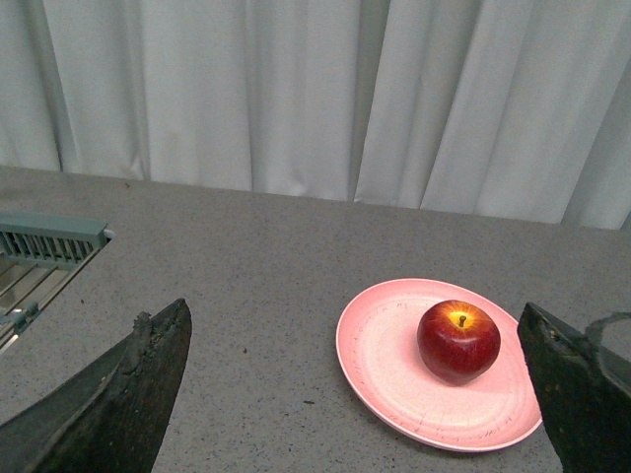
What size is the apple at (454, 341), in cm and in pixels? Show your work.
True size ≈ 8.1 cm
Edges: (428, 368), (484, 312)
Size in pixels = √((484 - 428)² + (368 - 312)²) = 79 px
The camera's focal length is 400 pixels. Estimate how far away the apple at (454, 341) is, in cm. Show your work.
Distance = focal length · true size / size in pixels = 400 · 8.1 / 79 = 41.0 cm
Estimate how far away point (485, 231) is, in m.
0.70
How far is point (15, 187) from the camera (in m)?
0.74
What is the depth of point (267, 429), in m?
0.37
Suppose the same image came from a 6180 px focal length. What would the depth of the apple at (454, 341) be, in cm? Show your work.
Distance = focal length · true size / size in pixels = 6180 · 8.1 / 79 = 633.6 cm
